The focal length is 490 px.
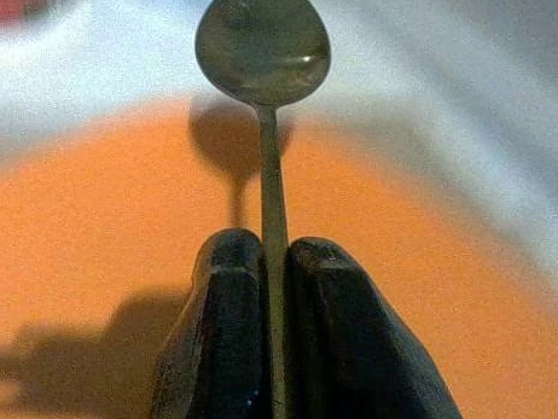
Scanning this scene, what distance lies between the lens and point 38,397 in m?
0.112

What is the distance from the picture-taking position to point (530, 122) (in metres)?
0.234

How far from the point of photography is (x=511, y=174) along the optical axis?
235mm

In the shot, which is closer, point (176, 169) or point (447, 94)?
point (176, 169)

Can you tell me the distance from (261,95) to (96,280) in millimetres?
73

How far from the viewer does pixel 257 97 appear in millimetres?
147

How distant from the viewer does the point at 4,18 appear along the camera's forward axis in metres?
0.255

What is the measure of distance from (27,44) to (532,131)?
26.7 centimetres

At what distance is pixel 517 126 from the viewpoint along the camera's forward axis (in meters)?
0.239

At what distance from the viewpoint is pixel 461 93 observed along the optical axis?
0.268 meters

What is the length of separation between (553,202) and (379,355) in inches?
7.28

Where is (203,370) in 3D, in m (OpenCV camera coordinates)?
(-0.010, 0.021, 0.062)

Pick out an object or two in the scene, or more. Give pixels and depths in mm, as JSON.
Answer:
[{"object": "metal spoon", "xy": [265, 45], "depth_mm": 148}]

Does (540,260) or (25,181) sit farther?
(540,260)

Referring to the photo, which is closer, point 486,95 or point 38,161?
point 38,161

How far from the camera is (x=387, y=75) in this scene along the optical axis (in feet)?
1.016

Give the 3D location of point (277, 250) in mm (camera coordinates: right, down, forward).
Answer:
(-1, 9, 103)
